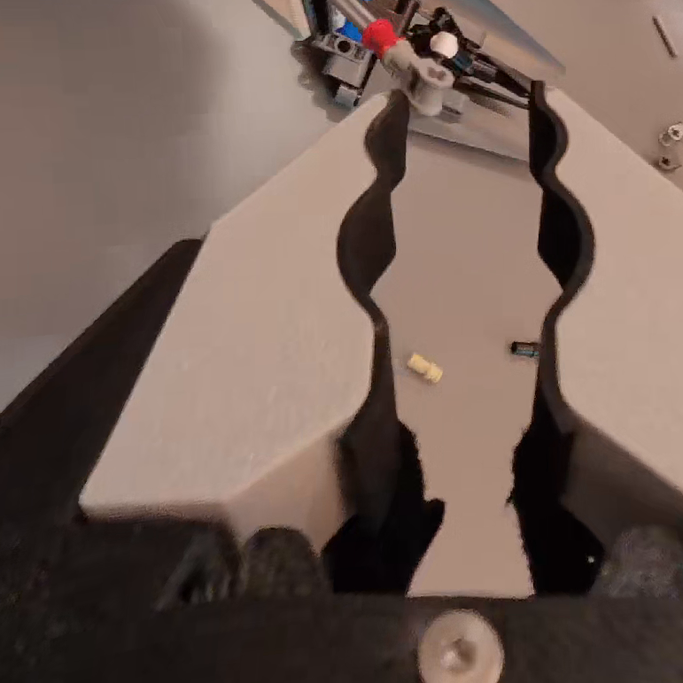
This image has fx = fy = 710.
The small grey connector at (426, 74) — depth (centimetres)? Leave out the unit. 14
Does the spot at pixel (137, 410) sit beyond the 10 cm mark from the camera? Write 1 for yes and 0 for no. 0
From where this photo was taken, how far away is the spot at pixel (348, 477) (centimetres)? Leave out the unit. 8
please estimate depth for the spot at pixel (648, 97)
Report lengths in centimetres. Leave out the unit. 30
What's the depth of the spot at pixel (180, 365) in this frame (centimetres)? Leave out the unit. 8
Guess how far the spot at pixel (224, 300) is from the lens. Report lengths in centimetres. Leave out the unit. 9
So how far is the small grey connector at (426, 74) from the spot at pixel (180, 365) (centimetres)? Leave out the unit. 9
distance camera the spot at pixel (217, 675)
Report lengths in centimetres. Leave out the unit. 6
